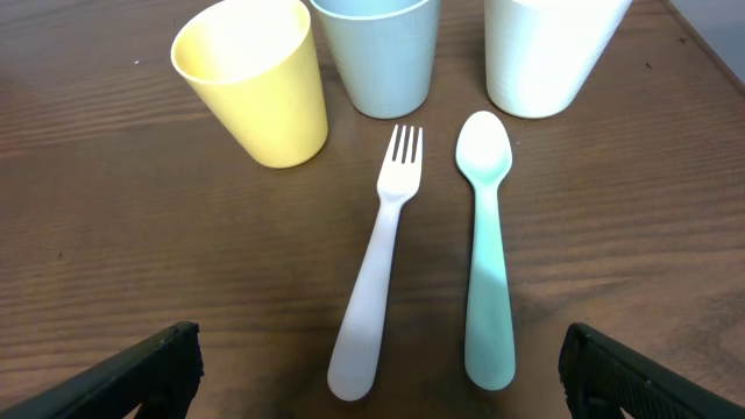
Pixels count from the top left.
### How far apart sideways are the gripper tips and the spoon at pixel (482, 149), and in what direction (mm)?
Maybe 68 mm to the right.

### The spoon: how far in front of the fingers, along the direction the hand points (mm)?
I'd say 158 mm.

